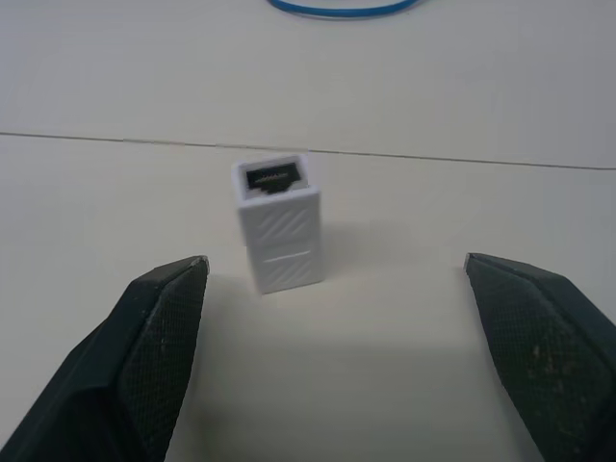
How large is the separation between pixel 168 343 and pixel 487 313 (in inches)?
2.80

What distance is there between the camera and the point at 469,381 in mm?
93

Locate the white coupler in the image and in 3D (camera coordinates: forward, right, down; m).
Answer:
(277, 226), at (0.097, -0.008, -0.001)

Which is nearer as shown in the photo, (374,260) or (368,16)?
(374,260)

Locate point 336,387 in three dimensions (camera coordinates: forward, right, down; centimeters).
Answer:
(9.3, 0.7, 3.8)

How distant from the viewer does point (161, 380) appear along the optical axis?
0.225 feet

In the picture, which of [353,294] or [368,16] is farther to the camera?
[368,16]

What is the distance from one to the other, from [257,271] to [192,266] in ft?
0.067

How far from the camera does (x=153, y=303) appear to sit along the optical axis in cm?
6.8

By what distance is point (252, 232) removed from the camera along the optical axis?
0.097 metres

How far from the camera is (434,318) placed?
105mm

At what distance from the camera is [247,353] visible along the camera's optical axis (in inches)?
3.94

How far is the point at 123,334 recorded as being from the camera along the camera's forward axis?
0.202 ft

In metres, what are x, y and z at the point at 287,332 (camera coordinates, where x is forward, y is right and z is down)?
(0.105, -0.006, 0.028)

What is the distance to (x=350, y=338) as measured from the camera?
0.102 metres

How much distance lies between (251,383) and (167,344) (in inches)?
1.19

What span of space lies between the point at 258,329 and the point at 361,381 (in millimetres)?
31
